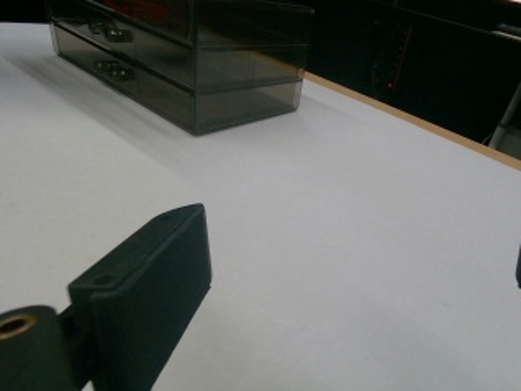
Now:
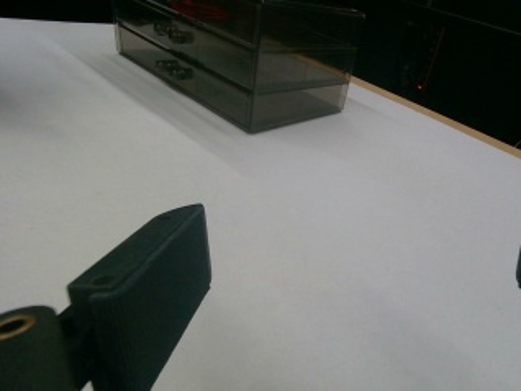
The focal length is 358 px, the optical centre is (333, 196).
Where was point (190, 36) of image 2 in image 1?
[129, 35]
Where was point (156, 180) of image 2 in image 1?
[84, 189]
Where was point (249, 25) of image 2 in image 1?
[186, 21]
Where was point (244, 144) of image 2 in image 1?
[190, 147]
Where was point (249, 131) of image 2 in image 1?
[195, 133]
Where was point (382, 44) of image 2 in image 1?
[350, 44]
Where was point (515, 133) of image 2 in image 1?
[481, 128]
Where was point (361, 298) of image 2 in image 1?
[300, 304]
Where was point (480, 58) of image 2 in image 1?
[448, 55]
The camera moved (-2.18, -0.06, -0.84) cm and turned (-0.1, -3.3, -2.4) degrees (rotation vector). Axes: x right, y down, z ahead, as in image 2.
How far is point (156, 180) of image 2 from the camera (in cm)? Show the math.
Match in image 1: (84, 189)
Lens distortion: small
With the camera's turn undone = (84, 189) rotated by (0.1, 3.3, 2.4) degrees = (114, 179)
Parallax in x = 114 - 156 = -42 px
Pixels from centre = 114 - 333 = -219 px
Depth = (focal length × move right - pixels from centre × move ahead) / parallax = (358 × (-2.18) - (-219) × (-0.84)) / (-42) = (-780.44 - 183.96) / (-42) = -964.4 / (-42) = 23.0 cm
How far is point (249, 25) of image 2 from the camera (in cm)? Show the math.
Match in image 1: (186, 21)
Lens distortion: small
With the camera's turn undone = (186, 21) rotated by (0.1, 3.3, 2.4) degrees = (217, 18)
Parallax in x = 217 - 249 = -32 px
Pixels from centre = 217 - 333 = -116 px
Depth = (focal length × move right - pixels from centre × move ahead) / parallax = (358 × (-2.18) - (-116) × (-0.84)) / (-32) = (-780.44 - 97.44) / (-32) = -877.88 / (-32) = 27.4 cm
